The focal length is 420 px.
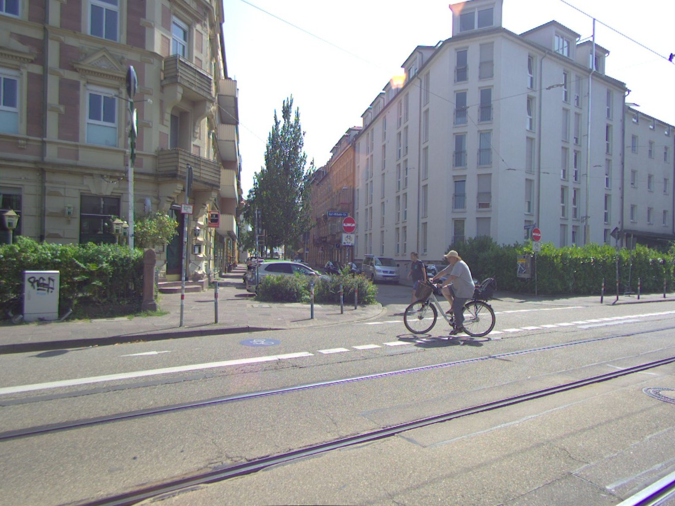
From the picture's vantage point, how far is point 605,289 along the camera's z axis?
22501mm

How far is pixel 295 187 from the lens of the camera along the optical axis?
27.7 metres

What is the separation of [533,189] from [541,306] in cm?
1710

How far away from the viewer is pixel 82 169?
1385 centimetres

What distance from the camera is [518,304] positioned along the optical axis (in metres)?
15.0

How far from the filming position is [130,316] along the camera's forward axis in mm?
9365

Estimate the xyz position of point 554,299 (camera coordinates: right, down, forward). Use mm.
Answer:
(8835, 1818, 17457)

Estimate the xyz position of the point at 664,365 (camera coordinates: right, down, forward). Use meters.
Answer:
(4.85, 1.61, 6.47)

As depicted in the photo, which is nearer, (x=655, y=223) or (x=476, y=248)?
(x=476, y=248)

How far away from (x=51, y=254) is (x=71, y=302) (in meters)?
1.14

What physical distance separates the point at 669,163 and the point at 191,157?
1805 inches

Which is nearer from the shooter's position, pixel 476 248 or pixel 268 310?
pixel 268 310

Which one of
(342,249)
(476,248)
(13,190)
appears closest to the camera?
(13,190)

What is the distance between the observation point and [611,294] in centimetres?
1971

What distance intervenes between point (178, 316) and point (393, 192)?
97.3 feet

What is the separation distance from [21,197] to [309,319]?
10653mm

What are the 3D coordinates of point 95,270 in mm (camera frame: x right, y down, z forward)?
(-5579, 387, 9287)

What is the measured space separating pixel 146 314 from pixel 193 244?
8.27m

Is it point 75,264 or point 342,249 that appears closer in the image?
point 75,264

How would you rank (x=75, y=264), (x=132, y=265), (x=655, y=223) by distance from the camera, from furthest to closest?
(x=655, y=223) → (x=132, y=265) → (x=75, y=264)

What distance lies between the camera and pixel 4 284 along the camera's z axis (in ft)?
27.4

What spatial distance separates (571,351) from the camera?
24.3 ft

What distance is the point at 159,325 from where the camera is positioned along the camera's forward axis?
8275 millimetres
